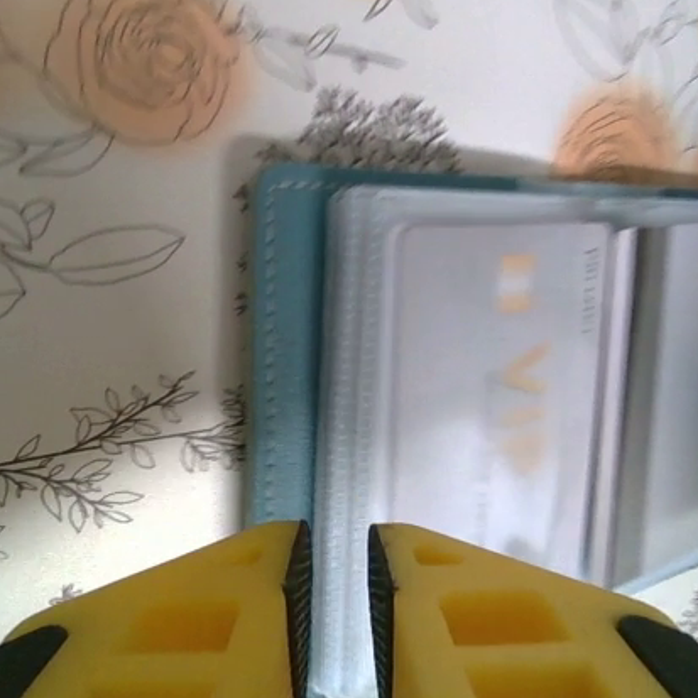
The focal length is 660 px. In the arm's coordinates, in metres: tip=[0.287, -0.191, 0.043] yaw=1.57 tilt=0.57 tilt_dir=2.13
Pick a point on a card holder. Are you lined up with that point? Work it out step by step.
Card holder: pixel (286, 394)
Where the gripper would land: (273, 486)
Offset right in the picture: about 0.003 m
Offset up in the picture: about 0.016 m
Picture right, in the arm's axes = (cos(yaw), sin(yaw)) = (cos(1.57), sin(1.57)) = (0.001, 1.000)
Picture up, in the arm's axes = (-sin(yaw), cos(yaw)) = (-1.000, 0.001)
Move = offset right * picture right + offset up * picture up = 0.003 * (0.001, 1.000) + 0.016 * (-1.000, 0.001) = (-0.016, 0.003) m
New position = tip + move = (0.287, -0.191) + (-0.016, 0.003) = (0.271, -0.188) m
Length of the move = sqrt((-0.016)^2 + 0.003^2) = 0.016 m
Lined up (within 0.02 m)? 0.016 < 0.02, so yes
